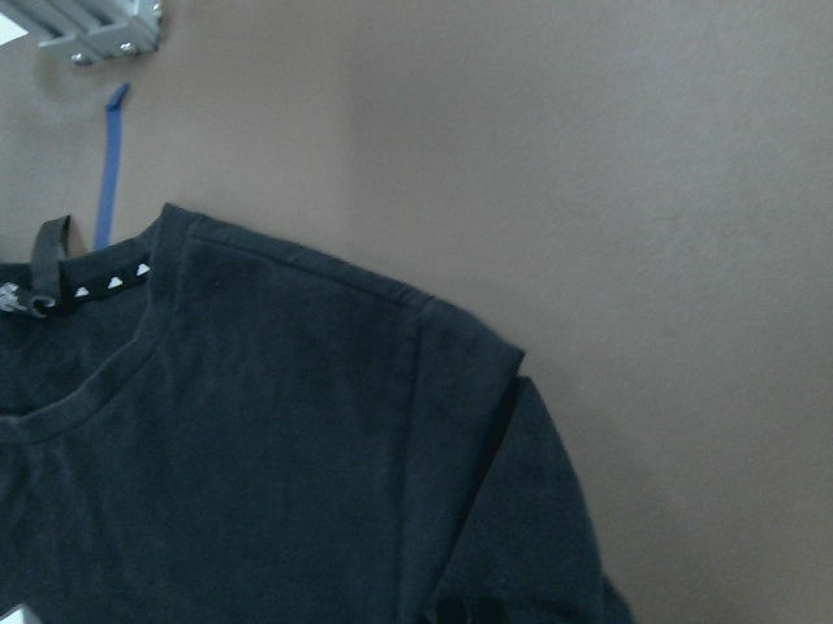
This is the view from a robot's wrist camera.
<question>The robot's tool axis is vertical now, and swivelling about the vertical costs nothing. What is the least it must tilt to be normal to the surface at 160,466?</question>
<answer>around 1 degree</answer>
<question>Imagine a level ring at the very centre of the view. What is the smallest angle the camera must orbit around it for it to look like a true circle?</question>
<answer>around 20 degrees</answer>
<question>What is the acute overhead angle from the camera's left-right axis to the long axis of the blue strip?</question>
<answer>around 86 degrees</answer>
